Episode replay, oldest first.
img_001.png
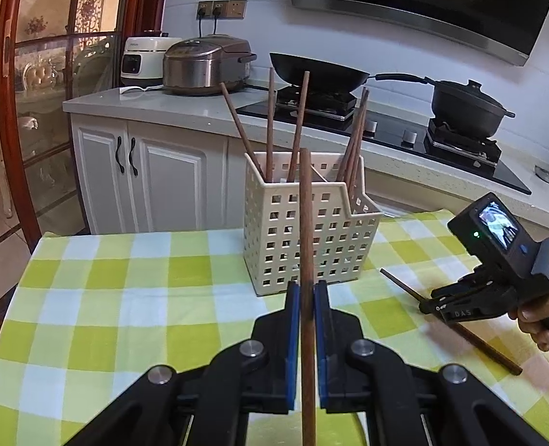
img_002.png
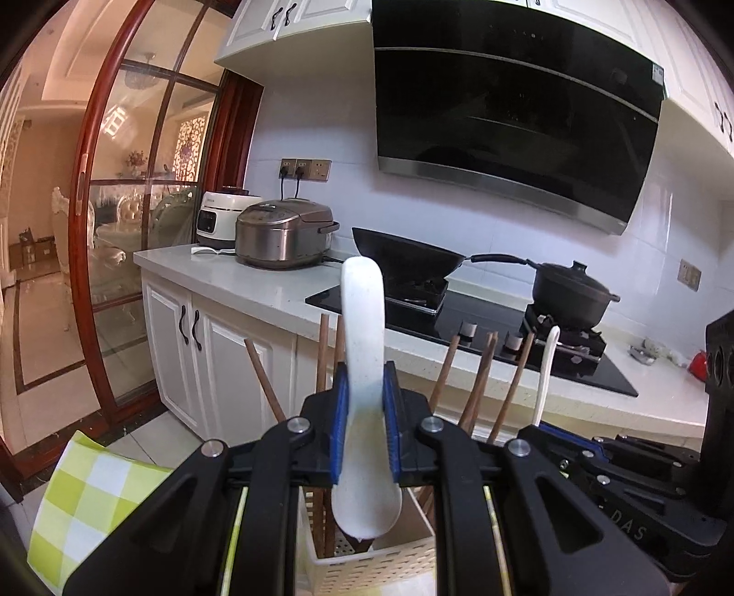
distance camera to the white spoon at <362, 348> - 10.9 cm
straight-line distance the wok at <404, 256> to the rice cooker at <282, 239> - 38.0 cm
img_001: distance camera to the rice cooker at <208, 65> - 88.2 cm
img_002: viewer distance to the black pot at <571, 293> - 53.6 cm
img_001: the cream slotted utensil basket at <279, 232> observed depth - 30.0 cm
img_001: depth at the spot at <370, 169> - 60.8 cm
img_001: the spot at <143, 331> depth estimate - 28.4 cm
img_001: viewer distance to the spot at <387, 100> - 104.5 cm
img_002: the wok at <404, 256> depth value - 65.0 cm
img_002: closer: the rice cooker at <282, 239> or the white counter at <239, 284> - the white counter
